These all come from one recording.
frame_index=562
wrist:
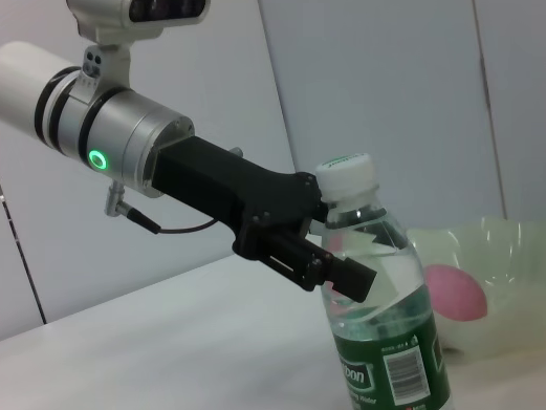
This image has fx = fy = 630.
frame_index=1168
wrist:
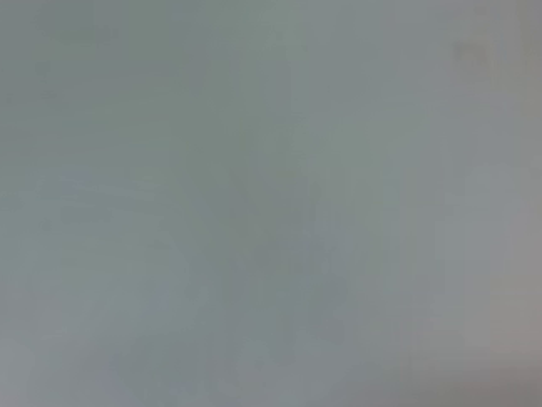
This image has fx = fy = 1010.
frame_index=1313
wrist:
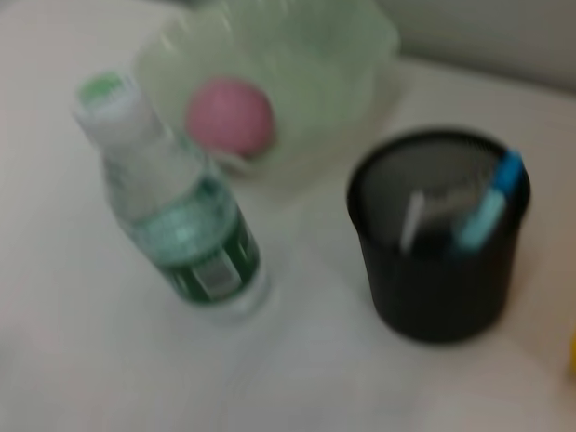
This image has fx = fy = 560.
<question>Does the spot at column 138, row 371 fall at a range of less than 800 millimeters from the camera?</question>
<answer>yes</answer>
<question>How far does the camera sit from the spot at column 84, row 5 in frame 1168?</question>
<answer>Close to 227 millimeters.</answer>
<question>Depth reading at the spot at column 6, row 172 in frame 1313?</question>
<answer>It's roughly 503 millimeters from the lens.</answer>
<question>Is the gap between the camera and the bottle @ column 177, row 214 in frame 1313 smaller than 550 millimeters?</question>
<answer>yes</answer>
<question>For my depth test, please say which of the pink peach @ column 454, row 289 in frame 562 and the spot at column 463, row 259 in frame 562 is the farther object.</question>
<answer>The spot at column 463, row 259 in frame 562 is the more distant one.</answer>
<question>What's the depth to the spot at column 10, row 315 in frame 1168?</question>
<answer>Estimated at 204 millimeters.</answer>
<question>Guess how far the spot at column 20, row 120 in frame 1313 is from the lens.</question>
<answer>Roughly 546 millimeters.</answer>
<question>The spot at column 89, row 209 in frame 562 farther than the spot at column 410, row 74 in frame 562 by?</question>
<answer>142 millimeters.</answer>
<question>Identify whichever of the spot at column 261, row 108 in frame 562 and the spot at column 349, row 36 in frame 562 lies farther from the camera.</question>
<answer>the spot at column 261, row 108 in frame 562</answer>
